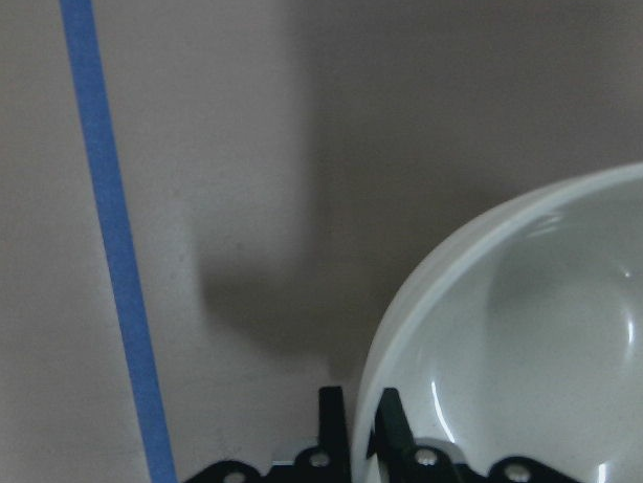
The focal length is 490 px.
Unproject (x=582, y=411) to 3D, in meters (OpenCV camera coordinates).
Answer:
(0.101, 0.065, 0.186)

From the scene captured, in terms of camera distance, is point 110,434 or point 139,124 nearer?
point 139,124

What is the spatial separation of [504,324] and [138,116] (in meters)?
0.151

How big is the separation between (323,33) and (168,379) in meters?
0.137

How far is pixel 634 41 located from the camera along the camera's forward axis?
0.567 ft

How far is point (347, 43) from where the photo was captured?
0.165m

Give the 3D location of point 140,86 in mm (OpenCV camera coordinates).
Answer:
(-60, -52, 163)

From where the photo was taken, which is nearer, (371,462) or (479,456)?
(371,462)

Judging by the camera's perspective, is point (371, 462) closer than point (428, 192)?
Yes

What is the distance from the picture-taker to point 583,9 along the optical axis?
0.169m

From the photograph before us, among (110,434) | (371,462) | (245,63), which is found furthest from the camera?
(110,434)

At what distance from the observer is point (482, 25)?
0.550 ft

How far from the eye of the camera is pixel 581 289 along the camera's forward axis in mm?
180

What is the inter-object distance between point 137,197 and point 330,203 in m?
0.068

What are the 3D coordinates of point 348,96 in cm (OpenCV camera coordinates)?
(0.9, -5.0, 16.8)

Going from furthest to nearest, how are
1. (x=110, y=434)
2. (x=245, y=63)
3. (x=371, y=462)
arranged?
(x=110, y=434), (x=245, y=63), (x=371, y=462)

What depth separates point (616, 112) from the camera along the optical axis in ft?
0.581

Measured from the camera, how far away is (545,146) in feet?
0.582

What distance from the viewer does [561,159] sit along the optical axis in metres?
0.179

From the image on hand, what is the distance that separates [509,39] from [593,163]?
0.056 m

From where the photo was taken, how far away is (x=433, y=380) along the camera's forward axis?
0.184m

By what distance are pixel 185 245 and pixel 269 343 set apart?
1.88 inches

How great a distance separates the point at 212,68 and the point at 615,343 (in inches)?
7.01
